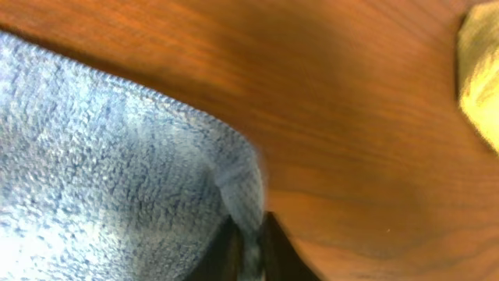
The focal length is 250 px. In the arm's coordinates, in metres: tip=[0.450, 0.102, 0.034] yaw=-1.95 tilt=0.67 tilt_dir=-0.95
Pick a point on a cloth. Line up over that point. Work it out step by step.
Cloth: at (130, 172)
Going straight down, the gripper lands at: (219, 216)
Offset right in the picture ≈ -0.042 m
Offset up in the picture ≈ 0.022 m
Picture right, in the arm's axes = (cos(yaw), sin(yaw)) = (cos(-1.95), sin(-1.95)) = (-0.370, -0.929)
Picture up, in the arm's axes = (-sin(yaw), cos(yaw)) = (0.929, -0.370)
Move = offset right * picture right + offset up * picture up = -0.042 * (-0.370, -0.929) + 0.022 * (0.929, -0.370) = (0.036, 0.031) m
New position = tip + move = (0.450, 0.102) + (0.036, 0.031) = (0.486, 0.133) m
Length of the move = sqrt(0.036^2 + 0.031^2) = 0.048 m
Lined up already (within 0.02 m)? 0.048 >= 0.02, so no
